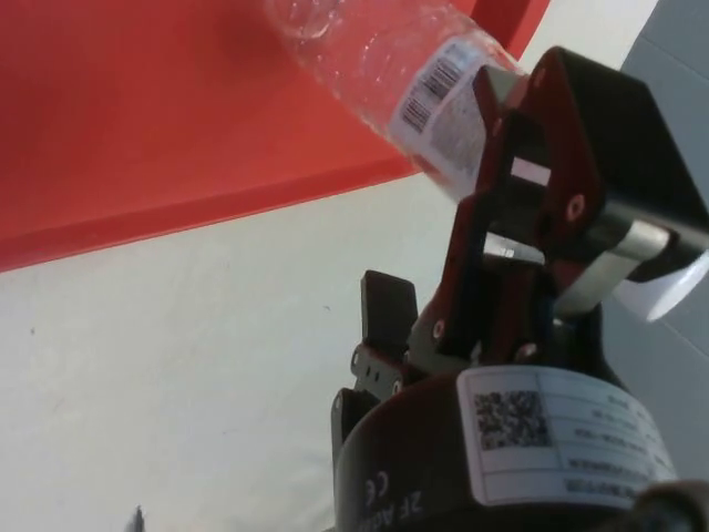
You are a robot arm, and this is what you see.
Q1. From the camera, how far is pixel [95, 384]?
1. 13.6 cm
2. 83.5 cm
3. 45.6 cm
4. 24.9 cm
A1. 3

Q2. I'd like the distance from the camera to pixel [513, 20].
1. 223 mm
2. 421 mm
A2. 2

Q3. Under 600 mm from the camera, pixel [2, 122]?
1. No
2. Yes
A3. 2

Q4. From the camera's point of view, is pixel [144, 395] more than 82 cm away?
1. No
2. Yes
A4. 1

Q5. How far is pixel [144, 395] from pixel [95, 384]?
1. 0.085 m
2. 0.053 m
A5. 2

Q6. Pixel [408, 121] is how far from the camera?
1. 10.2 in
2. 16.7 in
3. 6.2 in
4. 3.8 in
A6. 1

